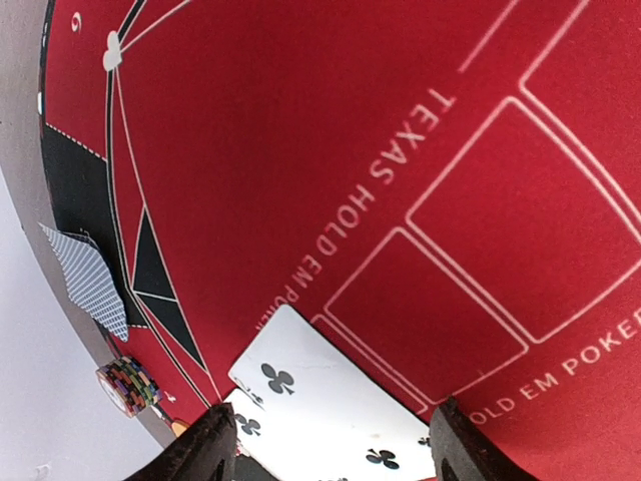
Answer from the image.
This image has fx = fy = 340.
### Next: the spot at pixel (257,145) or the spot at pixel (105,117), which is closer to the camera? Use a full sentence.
In the depth comparison of the spot at pixel (257,145) and the spot at pixel (105,117), the closer one is the spot at pixel (257,145).

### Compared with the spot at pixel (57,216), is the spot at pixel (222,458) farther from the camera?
no

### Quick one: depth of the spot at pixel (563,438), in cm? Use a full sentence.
Judging by eye, the spot at pixel (563,438) is 7.4 centimeters from the camera.

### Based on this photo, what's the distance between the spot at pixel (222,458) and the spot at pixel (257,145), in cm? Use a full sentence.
The distance from the spot at pixel (222,458) to the spot at pixel (257,145) is 8.8 centimeters.

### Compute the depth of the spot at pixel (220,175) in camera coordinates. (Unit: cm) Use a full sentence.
The distance between the camera and the spot at pixel (220,175) comes out to 9.3 centimeters.

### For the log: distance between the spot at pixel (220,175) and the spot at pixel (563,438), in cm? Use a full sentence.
As the crow flies, the spot at pixel (220,175) to the spot at pixel (563,438) is 13.0 centimeters.

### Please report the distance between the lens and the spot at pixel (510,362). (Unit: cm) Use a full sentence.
The spot at pixel (510,362) has a depth from the camera of 7.4 centimeters.

